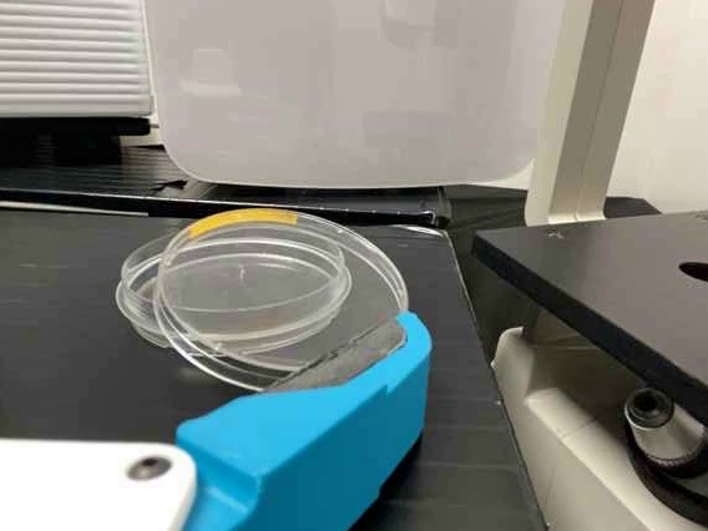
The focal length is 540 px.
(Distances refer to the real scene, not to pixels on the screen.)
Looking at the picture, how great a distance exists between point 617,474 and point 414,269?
12.8cm

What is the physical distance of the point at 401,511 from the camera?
0.443 feet

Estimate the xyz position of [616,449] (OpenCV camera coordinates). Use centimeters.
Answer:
(12.2, 8.6, 25.4)

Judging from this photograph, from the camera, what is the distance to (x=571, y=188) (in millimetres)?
314

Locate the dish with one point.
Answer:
(259, 293)

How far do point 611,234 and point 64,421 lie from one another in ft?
0.807

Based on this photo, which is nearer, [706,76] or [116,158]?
[116,158]

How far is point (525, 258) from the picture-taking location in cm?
23.8

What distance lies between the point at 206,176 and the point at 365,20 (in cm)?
14.8

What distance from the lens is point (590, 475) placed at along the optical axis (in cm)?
24.8

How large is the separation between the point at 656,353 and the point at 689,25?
92.1 centimetres

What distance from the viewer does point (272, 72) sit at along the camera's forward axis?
355 mm

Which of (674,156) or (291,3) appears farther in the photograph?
(674,156)

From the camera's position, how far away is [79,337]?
20.9 cm

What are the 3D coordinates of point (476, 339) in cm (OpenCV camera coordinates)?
(4.8, 2.9, 21.2)

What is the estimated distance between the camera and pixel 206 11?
33.5cm

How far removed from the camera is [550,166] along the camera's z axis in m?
0.311

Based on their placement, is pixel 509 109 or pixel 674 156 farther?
pixel 674 156
